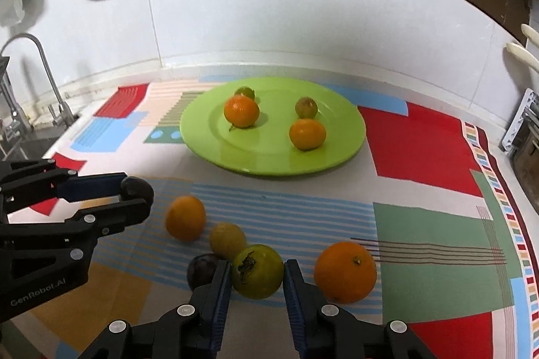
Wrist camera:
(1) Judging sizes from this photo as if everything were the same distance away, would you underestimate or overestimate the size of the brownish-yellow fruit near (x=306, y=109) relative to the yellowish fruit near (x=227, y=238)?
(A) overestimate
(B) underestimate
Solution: B
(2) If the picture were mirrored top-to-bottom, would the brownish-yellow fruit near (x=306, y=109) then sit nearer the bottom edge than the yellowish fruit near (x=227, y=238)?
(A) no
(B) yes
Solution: B
